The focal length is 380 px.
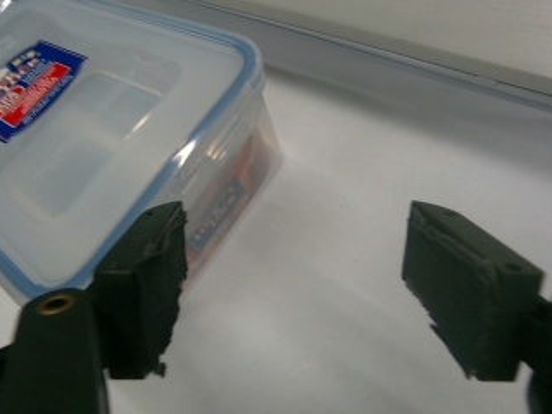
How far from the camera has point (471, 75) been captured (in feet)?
0.625

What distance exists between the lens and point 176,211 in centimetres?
9.0

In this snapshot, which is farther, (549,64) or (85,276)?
(549,64)

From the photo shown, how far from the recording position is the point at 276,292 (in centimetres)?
17.2

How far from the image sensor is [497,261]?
6.9cm

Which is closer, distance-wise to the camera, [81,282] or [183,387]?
[81,282]

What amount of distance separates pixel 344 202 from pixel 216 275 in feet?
0.235

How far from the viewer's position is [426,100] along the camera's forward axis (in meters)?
0.198

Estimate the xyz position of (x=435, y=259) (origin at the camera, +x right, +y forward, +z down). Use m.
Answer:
(0.035, 0.085, 0.012)

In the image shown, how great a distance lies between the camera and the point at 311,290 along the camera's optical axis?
169mm

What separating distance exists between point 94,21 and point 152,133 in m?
0.085

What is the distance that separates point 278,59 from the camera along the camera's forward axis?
24.0cm

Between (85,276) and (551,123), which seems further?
(551,123)

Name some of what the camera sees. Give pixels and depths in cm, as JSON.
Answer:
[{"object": "box", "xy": [71, 130], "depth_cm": 14.7}]

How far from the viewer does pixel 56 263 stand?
12.2 cm

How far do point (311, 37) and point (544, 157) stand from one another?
5.85 inches

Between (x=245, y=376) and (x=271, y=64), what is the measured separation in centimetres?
18.3

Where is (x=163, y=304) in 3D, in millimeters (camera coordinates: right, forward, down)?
(-24, 78, 20)
